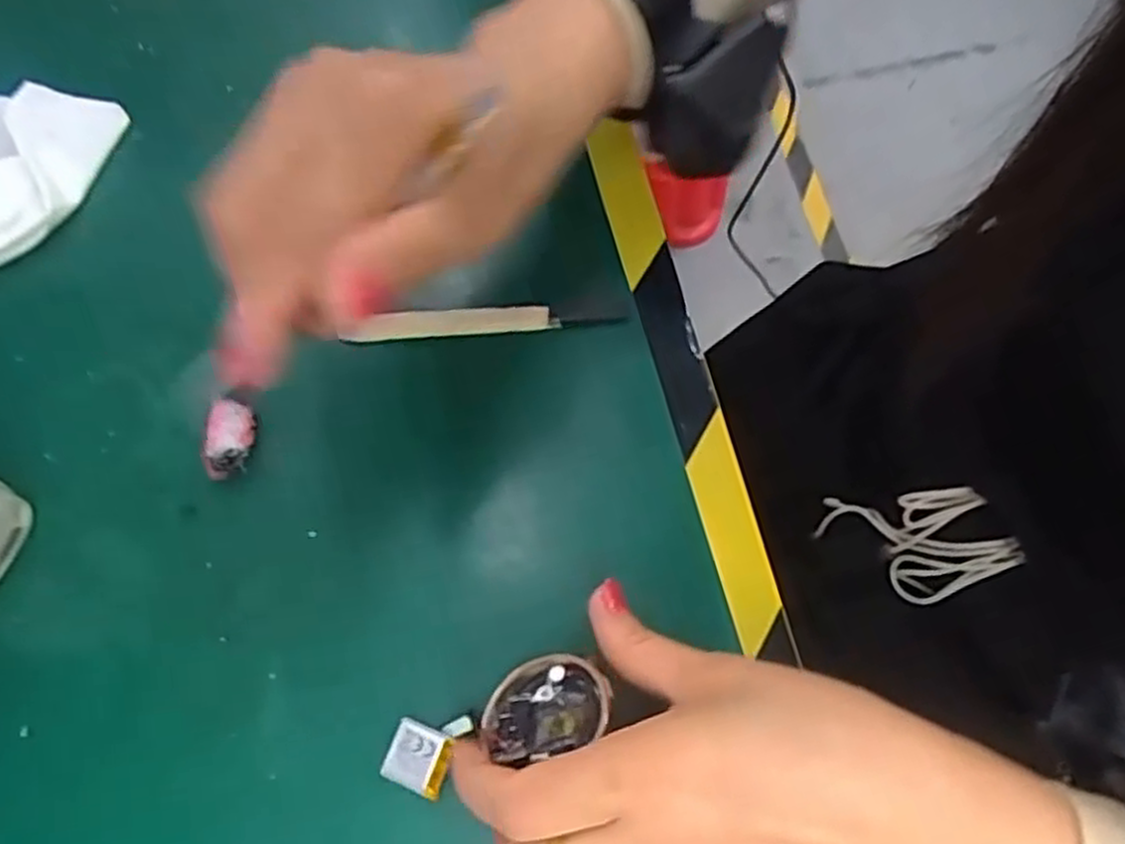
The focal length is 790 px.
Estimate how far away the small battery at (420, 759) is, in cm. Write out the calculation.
Edge pixels: (432, 727), (406, 790)
Physical size ≈ 2.2 cm
Size in the image = sqrt((432 - 406)^2 + (790 - 727)^2) = 68 px
Distance = focal length * physical size / size in the image = 790 * 2.2 / 68 = 25.6 cm
